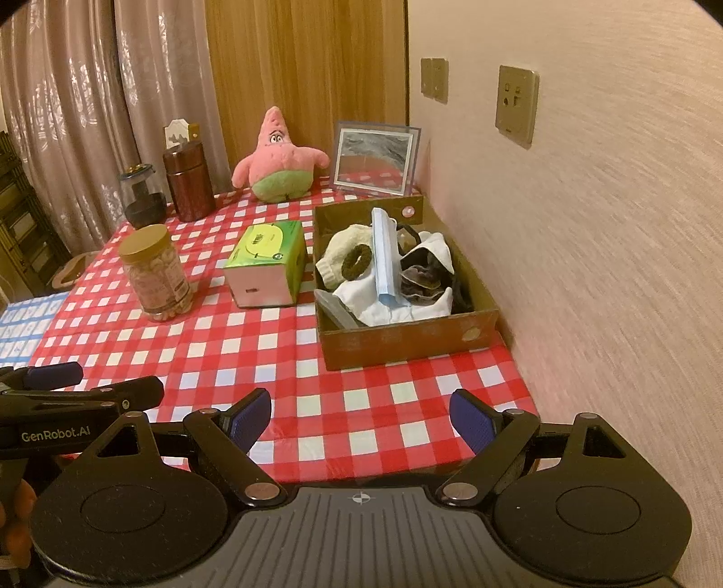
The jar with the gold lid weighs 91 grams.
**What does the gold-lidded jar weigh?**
The gold-lidded jar weighs 91 grams.

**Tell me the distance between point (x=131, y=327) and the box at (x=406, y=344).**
The distance is about 47.2 centimetres.

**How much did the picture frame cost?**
I can't tell the picture frame's price from the photo.

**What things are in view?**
In view are a checkered tablecloth, a pink plush toy, a green and yellow box, an open box of cloth items, a jar with a gold lid, a dark brown cylinder, a picture frame, curtains, wall plates and a black gripper.

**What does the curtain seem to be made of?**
The curtain seems to be made of fabric.

